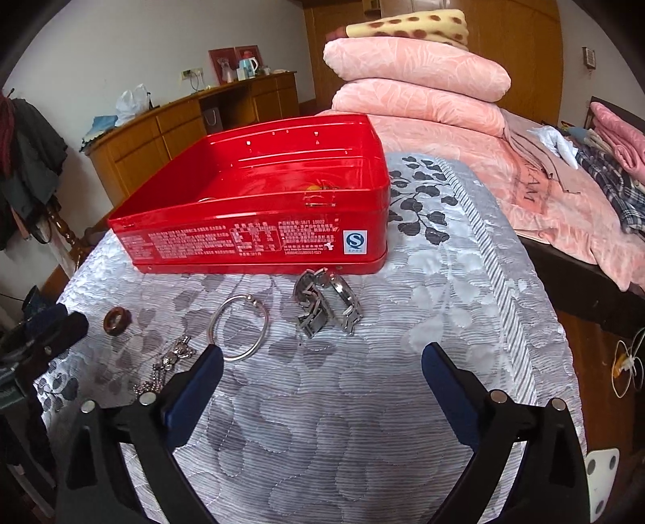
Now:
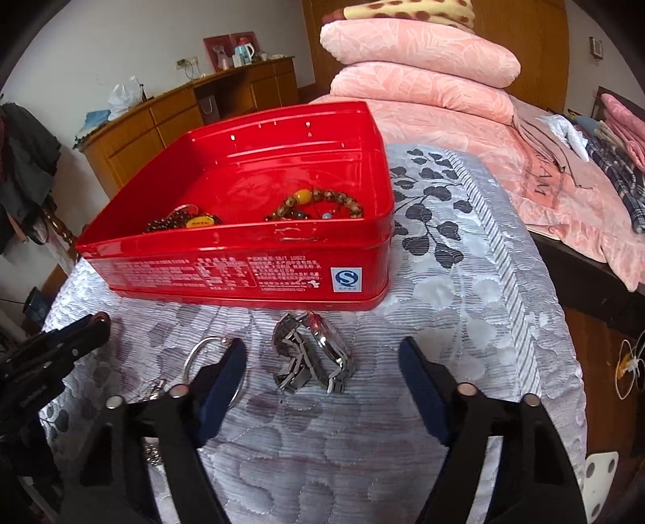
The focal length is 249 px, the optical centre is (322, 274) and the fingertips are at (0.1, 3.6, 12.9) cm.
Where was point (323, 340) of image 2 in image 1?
[339, 286]
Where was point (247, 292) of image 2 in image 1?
[271, 257]
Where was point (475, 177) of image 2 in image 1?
[462, 179]
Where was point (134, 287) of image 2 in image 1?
[163, 259]
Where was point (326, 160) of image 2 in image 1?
[331, 166]
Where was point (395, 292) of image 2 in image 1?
[393, 260]
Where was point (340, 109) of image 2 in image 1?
[344, 121]
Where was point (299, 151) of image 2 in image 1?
[308, 157]
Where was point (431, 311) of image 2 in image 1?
[423, 275]
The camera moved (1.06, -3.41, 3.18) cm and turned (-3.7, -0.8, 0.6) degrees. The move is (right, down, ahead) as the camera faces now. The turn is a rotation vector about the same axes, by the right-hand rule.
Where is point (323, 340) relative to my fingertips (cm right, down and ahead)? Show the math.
Match in image 1: (339, 286)
Lens distortion: small
Without the rotation = (339, 286) rotated by (3.7, 0.8, -0.6) degrees = (343, 270)
Disparity in y = 270 − 340 = -70 px
Pixels from centre = 270 − 274 = -4 px
Depth = (focal length × move down − pixels from centre × move ahead) ÷ disparity = (249 × (-3.41) − (-4) × 3.18) ÷ (-70) = (-849.09 − (-12.72)) ÷ (-70) = -836.37 ÷ (-70) = 11.9 cm
Right of the camera = (x − centre x) × depth ÷ focal length = (323 − 322) × 11.9 ÷ 249 = 0.0 cm
Down from the camera = (y − centre y) × depth ÷ focal length = (340 − 274) × 11.9 ÷ 249 = 3.2 cm
Offset = (right, down, depth) − fingertips = (0.0, 3.2, 11.9) − (0.1, 3.6, 12.9) = (-0.1, -0.4, -1.0) cm
Between the fingers? yes
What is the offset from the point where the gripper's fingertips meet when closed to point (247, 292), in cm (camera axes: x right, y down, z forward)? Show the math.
Match in image 1: (271, 257)
Lens distortion: small
Without the rotation = (271, 257) rotated by (3.7, 0.8, -0.6) degrees = (274, 241)
Disparity in y = 241 − 292 = -51 px
Pixels from centre = 241 − 274 = -33 px
Depth = (focal length × move down − pixels from centre × move ahead) ÷ disparity = (249 × (-3.41) − (-33) × 3.18) ÷ (-51) = (-849.09 − (-104.94)) ÷ (-51) = -744.15 ÷ (-51) = 14.6 cm
Right of the camera ≈ -4.6 cm
Down from the camera ≈ 1.1 cm
Offset = (right, down, depth) − fingertips = (-4.6, 1.1, 14.6) − (0.1, 3.6, 12.9) = (-4.7, -2.5, 1.7) cm
Between the fingers? no
